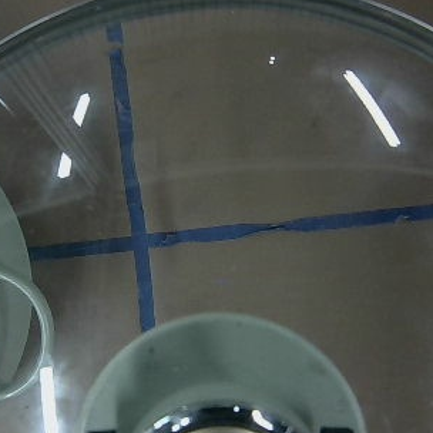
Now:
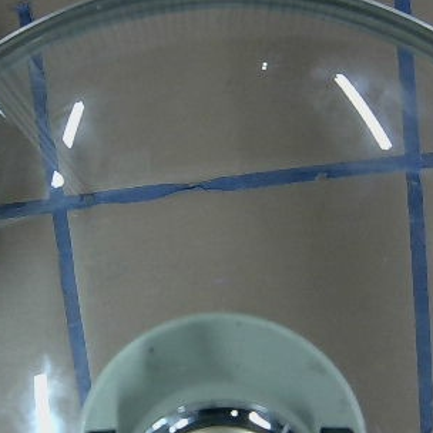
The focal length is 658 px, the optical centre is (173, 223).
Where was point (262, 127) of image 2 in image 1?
[344, 169]
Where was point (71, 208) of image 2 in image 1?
[153, 246]
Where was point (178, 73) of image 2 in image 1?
[263, 115]
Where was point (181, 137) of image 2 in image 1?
[264, 178]
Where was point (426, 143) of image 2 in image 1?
out of view
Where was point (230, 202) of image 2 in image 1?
[310, 243]
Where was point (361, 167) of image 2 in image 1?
out of view
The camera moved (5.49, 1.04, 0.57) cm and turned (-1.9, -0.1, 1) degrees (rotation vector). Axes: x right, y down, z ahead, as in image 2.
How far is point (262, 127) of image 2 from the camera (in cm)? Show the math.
In image 1: (344, 169)
Lens distortion: small
With the camera's turn undone = (344, 169) rotated by (1.9, 0.1, -1) degrees = (345, 144)
Shift in x = 345 - 262 = 83 px
Pixels from centre = 345 - 173 = 172 px
Depth = (focal length * move right - pixels from centre * move ahead) / shift = (658 * 5.49 - 172 * 0.57) / 83 = (3612.42 - 98.04) / 83 = 3514.38 / 83 = 42.3 cm
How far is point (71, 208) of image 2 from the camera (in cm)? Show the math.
In image 1: (153, 246)
Lens distortion: small
With the camera's turn undone = (153, 246) rotated by (1.9, 0.1, -1) degrees = (154, 225)
Shift in x = 154 - 71 = 83 px
Pixels from centre = 154 - 173 = -19 px
Depth = (focal length * move right - pixels from centre * move ahead) / shift = (658 * 5.49 - (-19) * 0.57) / 83 = (3612.42 - (-10.83)) / 83 = 3623.25 / 83 = 43.7 cm
